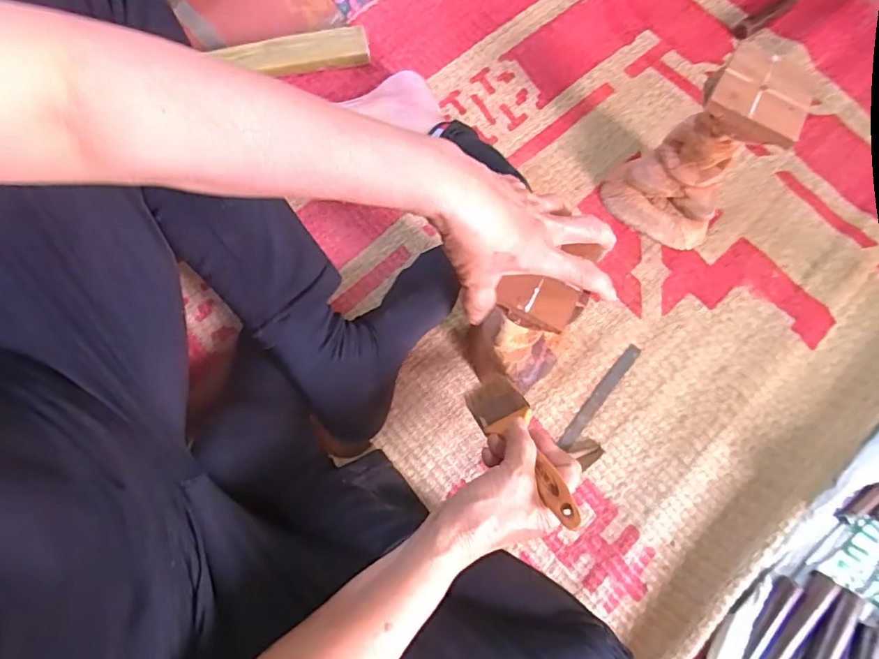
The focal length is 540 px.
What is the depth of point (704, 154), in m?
0.473
